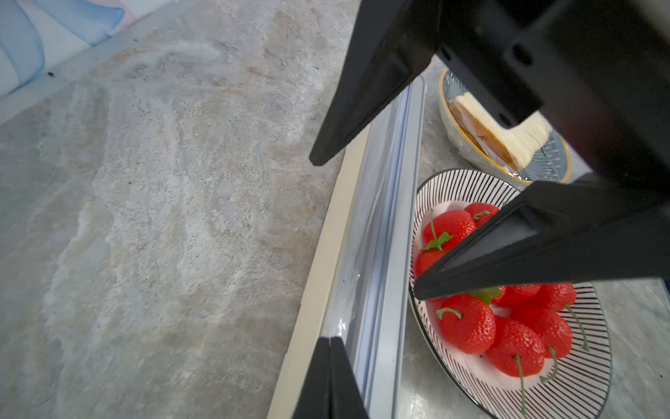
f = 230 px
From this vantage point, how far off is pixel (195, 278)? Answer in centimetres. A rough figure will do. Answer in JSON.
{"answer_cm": 17}
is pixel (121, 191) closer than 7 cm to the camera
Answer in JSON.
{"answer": false}
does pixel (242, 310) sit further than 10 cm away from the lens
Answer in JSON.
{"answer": true}
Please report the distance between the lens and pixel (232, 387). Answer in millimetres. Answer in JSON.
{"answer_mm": 148}
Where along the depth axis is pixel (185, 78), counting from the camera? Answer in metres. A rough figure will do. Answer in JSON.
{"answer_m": 0.23}
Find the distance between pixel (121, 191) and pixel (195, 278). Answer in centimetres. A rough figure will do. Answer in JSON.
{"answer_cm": 9}
